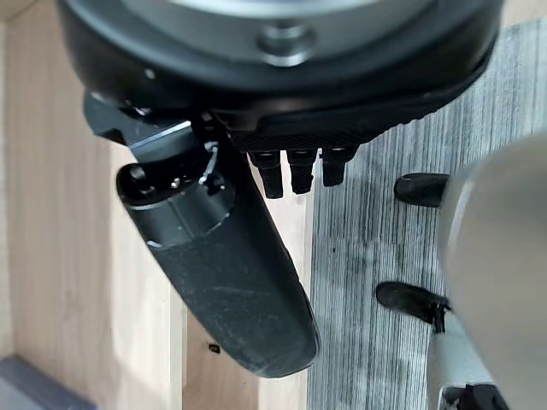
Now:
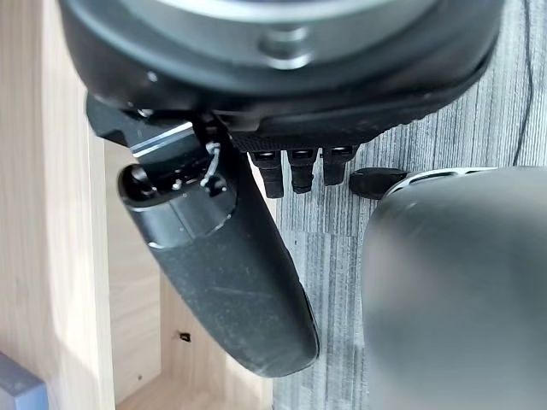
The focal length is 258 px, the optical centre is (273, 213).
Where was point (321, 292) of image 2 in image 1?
[363, 303]
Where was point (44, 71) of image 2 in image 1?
hidden
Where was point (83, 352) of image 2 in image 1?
[151, 374]
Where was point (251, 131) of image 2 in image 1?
on the gripper
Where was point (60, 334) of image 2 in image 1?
[121, 353]
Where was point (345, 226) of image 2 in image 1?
[390, 233]
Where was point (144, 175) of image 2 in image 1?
on the gripper
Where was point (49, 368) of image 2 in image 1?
[104, 390]
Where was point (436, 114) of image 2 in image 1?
[493, 118]
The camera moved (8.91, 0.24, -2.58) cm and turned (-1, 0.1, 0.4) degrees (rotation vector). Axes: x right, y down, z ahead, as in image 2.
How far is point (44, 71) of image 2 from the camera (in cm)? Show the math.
Match in image 1: hidden, so can't triangulate
Depth by eye ≈ 27.2 cm
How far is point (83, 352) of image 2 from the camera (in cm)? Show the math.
Match in image 1: (151, 374)
Lens distortion: small
Without the rotation = (151, 374) rotated by (1, -0.1, -0.4) degrees = (153, 369)
Parallax in x = 153 − 83 = 70 px
Pixels from centre = 153 − 273 = -120 px
Depth = (focal length × move right − pixels from centre × move ahead) ÷ parallax = (258 × 8.91 − (-120) × (-2.58)) ÷ 70 = (2298.78 − 309.6) ÷ 70 = 1989.18 ÷ 70 = 28.4 cm
